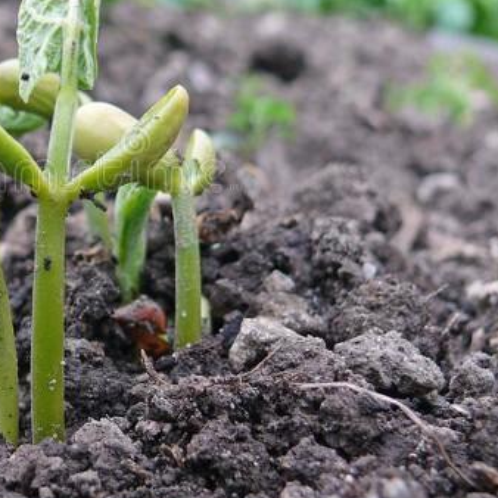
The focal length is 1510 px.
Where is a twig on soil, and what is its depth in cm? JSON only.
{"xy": [404, 410], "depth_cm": 28.3}
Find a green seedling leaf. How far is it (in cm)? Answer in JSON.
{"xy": [59, 5], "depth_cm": 28.3}
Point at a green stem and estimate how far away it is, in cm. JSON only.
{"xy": [53, 257], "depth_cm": 27.8}
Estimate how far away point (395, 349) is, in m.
0.301
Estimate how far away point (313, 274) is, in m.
0.348
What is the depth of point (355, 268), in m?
0.342
